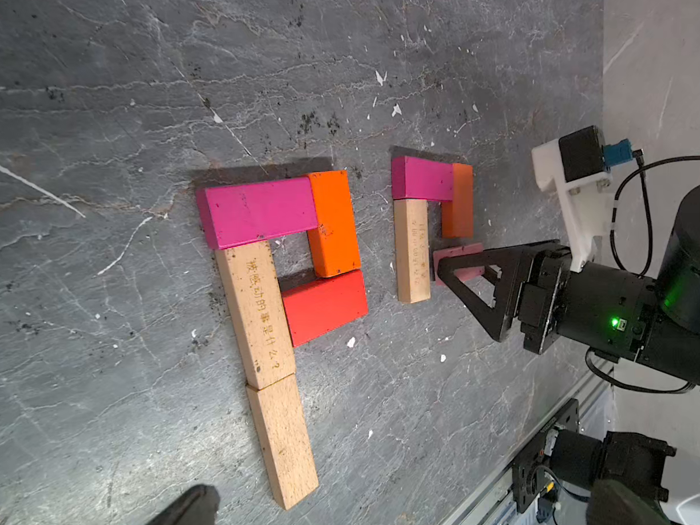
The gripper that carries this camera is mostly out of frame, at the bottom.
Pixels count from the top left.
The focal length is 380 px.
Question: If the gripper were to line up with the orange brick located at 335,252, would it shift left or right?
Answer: Left

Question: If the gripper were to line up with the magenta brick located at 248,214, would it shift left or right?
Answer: Left

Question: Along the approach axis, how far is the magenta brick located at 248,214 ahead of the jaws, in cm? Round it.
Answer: About 13 cm

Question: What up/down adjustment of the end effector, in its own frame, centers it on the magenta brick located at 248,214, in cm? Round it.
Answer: Up 3 cm

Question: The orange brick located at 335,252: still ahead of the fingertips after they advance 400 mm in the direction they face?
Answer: No

